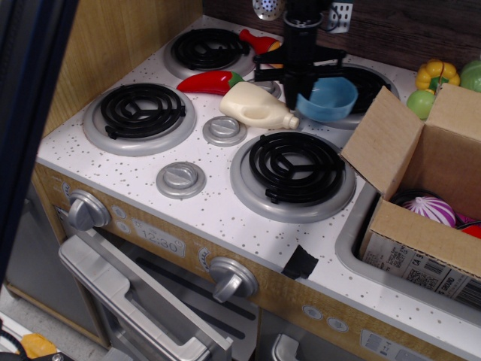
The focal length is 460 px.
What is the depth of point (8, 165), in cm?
18.3
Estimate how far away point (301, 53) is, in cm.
49.1
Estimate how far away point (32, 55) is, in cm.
17.4
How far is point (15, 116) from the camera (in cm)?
17.7
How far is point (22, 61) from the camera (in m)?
0.171
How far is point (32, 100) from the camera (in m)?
0.182
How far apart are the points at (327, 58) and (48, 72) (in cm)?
37.3
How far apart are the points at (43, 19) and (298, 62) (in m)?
0.359
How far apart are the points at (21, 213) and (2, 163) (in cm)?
2.8
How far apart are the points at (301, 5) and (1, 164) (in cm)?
35.5
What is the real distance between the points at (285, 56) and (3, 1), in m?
0.365
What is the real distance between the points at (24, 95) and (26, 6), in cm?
3.3
